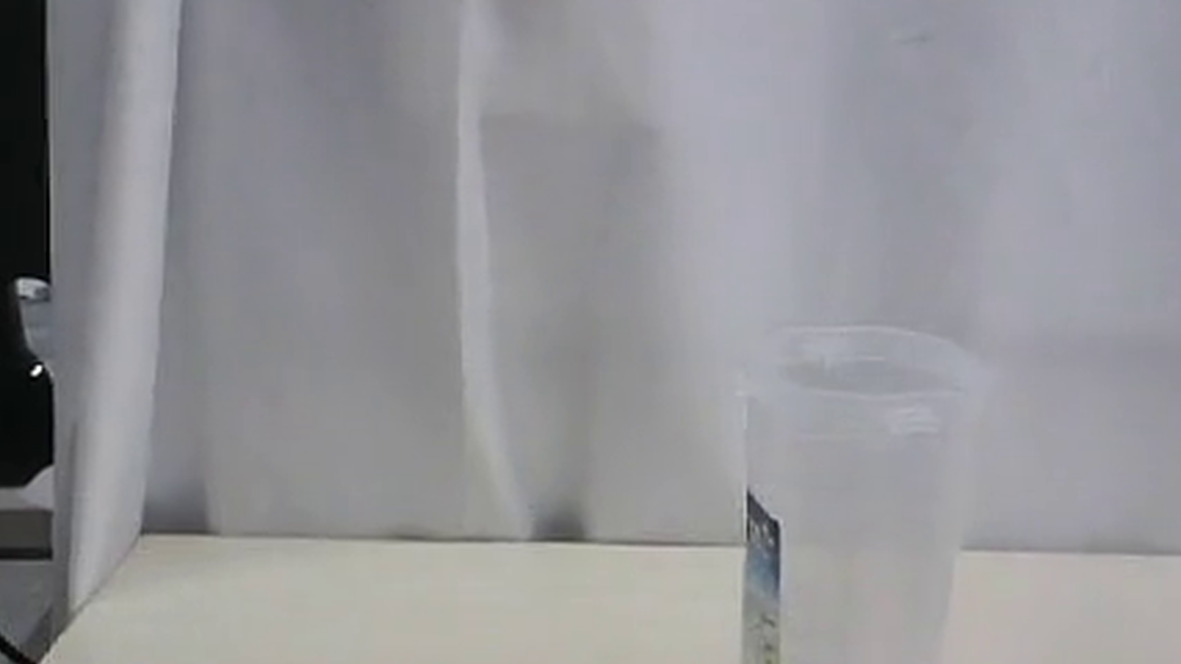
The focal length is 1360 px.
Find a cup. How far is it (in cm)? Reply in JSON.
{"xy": [861, 410], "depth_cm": 41.6}
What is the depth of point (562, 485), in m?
0.70
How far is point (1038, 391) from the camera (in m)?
0.68
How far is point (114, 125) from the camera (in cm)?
58.9
